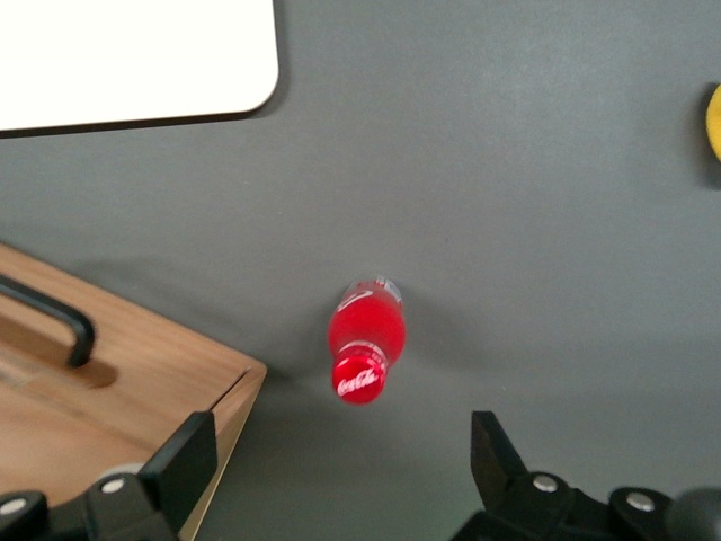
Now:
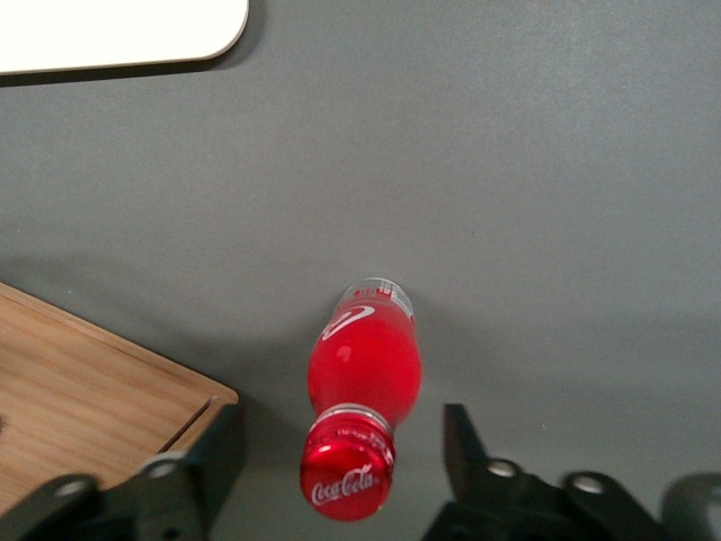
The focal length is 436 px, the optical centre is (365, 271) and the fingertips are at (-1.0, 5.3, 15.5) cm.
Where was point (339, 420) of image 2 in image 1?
[354, 346]
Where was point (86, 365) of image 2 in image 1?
[157, 339]
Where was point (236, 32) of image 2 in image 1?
[268, 92]
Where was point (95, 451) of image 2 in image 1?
[177, 393]
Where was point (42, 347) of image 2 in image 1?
[125, 326]
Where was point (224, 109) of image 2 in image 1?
[258, 148]
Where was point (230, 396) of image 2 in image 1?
[260, 367]
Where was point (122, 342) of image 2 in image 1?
[177, 325]
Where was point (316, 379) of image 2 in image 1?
[334, 334]
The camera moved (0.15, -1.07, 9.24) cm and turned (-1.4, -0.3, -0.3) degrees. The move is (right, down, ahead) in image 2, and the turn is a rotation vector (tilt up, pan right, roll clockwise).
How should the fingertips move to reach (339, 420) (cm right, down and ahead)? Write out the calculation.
Same point in image 1: (354, 346)
Lens distortion: small
Corrected for the turn = (354, 346) rotated by (1.4, 0.3, 0.3) degrees = (356, 335)
Parallax in y = 335 − 420 = -85 px
Pixels from centre = 335 − 271 = 64 px
Depth = (focal length × move down − pixels from centre × move ahead) ÷ parallax = (436 × (-1.07) − 64 × 9.24) ÷ (-85) = (-466.52 − 591.36) ÷ (-85) = -1057.88 ÷ (-85) = 12.4 cm
Right of the camera = (x − centre x) × depth ÷ focal length = (339 − 365) × 12.4 ÷ 436 = -0.7 cm
Down from the camera = (y − centre y) × depth ÷ focal length = (420 − 271) × 12.4 ÷ 436 = 4.2 cm
Offset = (right, down, depth) − fingertips = (-0.7, 4.2, 12.4) − (-1.0, 5.3, 15.5) = (0.3, -1.1, -3.1) cm
Between the fingers? maybe
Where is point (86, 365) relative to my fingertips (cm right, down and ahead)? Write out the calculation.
Same point in image 1: (157, 339)
Lens distortion: small
Corrected for the turn = (157, 339) rotated by (1.4, 0.3, 0.3) degrees = (160, 327)
Parallax in x = 160 − 86 = 74 px
Pixels from centre = 160 − 365 = -205 px
Depth = (focal length × move right − pixels from centre × move ahead) ÷ parallax = (436 × 0.15 − (-205) × 9.24) ÷ 74 = (65.4 − (-1894.2)) ÷ 74 = 1959.6 ÷ 74 = 26.5 cm
Right of the camera ≈ -17.2 cm
Down from the camera ≈ 5.8 cm
Offset = (right, down, depth) − fingertips = (-17.2, 5.8, 26.5) − (-1.0, 5.3, 15.5) = (-16.2, 0.5, 11.0) cm
Between the fingers? no
